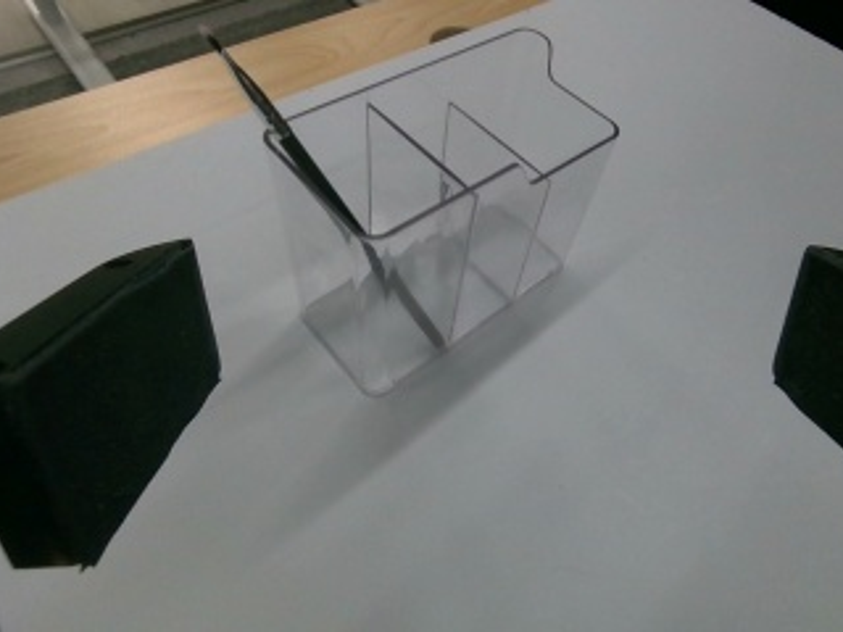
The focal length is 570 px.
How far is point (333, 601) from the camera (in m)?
0.199
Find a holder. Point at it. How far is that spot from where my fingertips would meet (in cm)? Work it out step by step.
Where the fingertips would meet: at (489, 291), depth ≈ 10.8 cm
Holder: at (565, 196), depth ≈ 23.4 cm
Ahead = object depth − fingertip depth = 23.4 − 10.8 = 12.6 cm
Right of the fingertips ≈ 3.7 cm
Down from the fingertips ≈ -4.4 cm
Straight-line distance = √(ahead² + right² + down²) = √(12.6² + 3.7² + (-4.4)²) = 13.8 cm
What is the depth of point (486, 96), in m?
0.250
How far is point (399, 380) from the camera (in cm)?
25.1
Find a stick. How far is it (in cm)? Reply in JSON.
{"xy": [288, 138], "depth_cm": 18.7}
